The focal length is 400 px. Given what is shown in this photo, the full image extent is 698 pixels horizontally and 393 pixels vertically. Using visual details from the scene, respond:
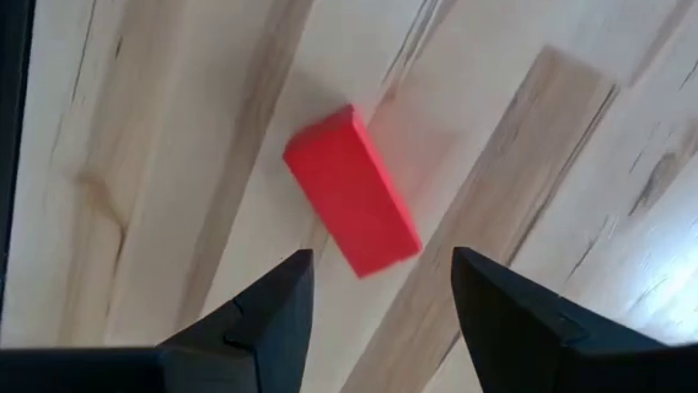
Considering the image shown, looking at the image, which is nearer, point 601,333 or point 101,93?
point 601,333

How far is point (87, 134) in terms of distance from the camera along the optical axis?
16.8 centimetres

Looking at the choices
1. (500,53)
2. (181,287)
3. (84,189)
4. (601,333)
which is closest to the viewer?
(601,333)

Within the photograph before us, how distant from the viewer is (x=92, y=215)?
183 mm

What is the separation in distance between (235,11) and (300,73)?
1.29 inches

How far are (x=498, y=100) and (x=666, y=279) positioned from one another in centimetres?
13.4

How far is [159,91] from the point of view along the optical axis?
161 millimetres

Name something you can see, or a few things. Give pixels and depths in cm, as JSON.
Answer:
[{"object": "red block", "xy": [352, 208], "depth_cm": 14.8}]

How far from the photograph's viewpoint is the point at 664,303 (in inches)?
8.14

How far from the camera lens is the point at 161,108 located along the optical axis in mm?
164

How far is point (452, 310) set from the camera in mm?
207

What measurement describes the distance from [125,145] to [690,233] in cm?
26.4

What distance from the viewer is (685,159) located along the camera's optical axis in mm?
175

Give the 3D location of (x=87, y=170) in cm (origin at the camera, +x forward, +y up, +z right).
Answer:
(17.4, 1.2, -11.5)

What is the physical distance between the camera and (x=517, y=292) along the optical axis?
77mm

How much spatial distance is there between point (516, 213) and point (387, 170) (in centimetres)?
6.5

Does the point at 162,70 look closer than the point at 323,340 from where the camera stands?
Yes

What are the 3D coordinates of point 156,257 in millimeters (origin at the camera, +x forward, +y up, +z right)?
(192, -30, -94)
